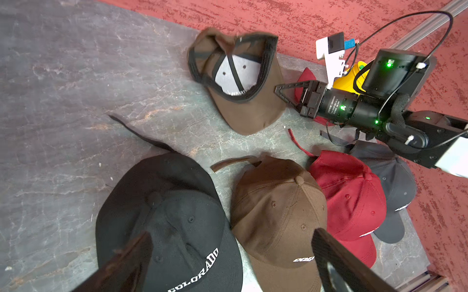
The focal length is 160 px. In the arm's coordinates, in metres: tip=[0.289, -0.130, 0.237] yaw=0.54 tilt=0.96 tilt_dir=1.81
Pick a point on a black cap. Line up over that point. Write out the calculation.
Black cap: pixel (165, 214)
Where the gripper would land: (190, 230)
Offset right in the image ≈ -0.034 m
Offset up in the image ≈ 0.017 m
Image right, in the arm's axes = (cos(yaw), sin(yaw)) = (cos(0.54), sin(0.54)) = (0.858, 0.514)
Image up, in the arm's axes = (-sin(yaw), cos(yaw)) = (-0.514, 0.858)
Move = offset right × image right + offset up × image up = -0.034 × (0.858, 0.514) + 0.017 × (-0.514, 0.858) = (-0.038, -0.003) m
Goal = tip + move = (0.289, -0.130) + (-0.038, -0.003) = (0.251, -0.133) m
Distance to move = √((-0.038)² + (-0.003)²) = 0.038 m
Lined up to begin with (within 0.02 m)? 0.038 ≥ 0.02, so no
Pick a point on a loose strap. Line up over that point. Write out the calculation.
Loose strap: pixel (132, 132)
Where the gripper would land: (190, 230)
Offset right in the image ≈ -0.110 m
Offset up in the image ≈ 0.156 m
Image right, in the arm's axes = (cos(yaw), sin(yaw)) = (cos(0.54), sin(0.54)) = (0.858, 0.514)
Image up, in the arm's axes = (-sin(yaw), cos(yaw)) = (-0.514, 0.858)
Move = offset right × image right + offset up × image up = -0.110 × (0.858, 0.514) + 0.156 × (-0.514, 0.858) = (-0.175, 0.077) m
Goal = tip + move = (0.289, -0.130) + (-0.175, 0.077) = (0.114, -0.053) m
Distance to move = √((-0.175)² + 0.077²) = 0.191 m
Lined up to begin with (within 0.02 m)? 0.191 ≥ 0.02, so no
